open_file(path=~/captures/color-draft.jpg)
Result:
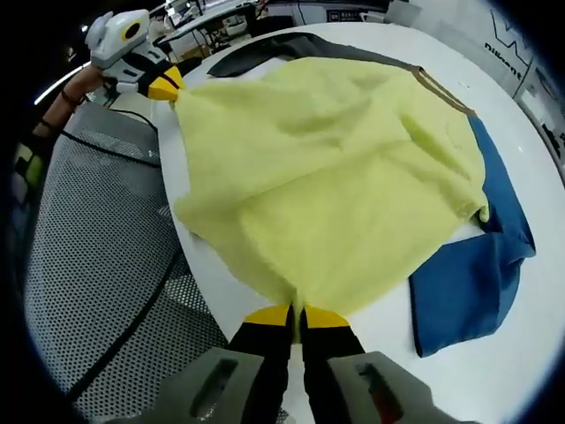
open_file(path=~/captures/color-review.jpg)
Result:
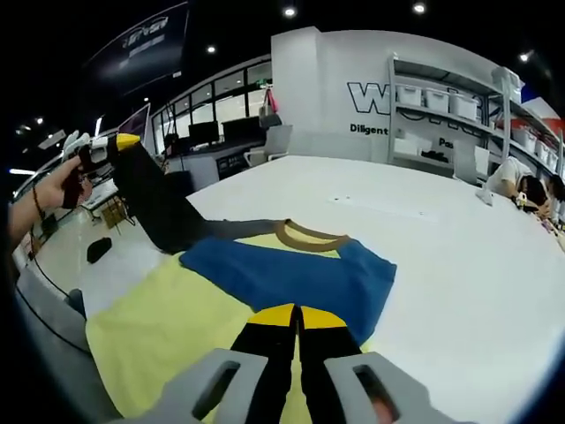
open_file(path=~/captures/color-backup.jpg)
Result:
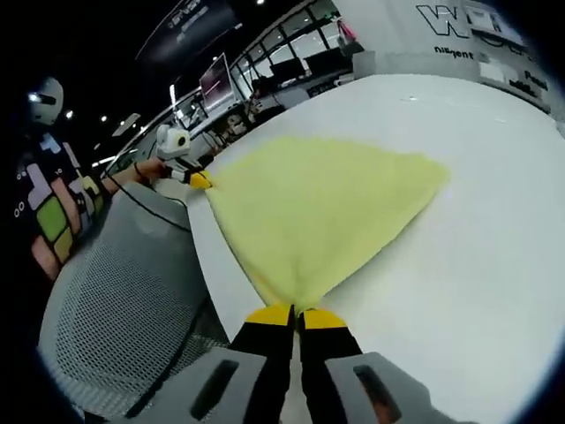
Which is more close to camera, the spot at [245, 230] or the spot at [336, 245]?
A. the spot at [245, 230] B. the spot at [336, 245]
B.

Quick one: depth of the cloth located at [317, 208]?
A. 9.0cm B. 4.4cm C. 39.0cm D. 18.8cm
D.

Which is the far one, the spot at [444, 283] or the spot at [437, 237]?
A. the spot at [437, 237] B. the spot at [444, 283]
A.

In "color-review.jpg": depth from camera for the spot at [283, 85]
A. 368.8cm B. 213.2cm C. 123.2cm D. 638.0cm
B.

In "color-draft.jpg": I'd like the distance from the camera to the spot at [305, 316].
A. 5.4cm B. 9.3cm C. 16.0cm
B.

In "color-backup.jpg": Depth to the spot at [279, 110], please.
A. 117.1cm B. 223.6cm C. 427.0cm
B.

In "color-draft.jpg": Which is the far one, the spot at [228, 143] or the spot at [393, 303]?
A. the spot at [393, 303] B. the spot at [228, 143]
B.

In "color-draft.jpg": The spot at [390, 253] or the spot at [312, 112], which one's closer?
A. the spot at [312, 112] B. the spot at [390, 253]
B.

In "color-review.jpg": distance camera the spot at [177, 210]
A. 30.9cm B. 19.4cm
A.

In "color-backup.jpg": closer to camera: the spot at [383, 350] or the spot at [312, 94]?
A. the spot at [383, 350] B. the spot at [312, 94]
A.

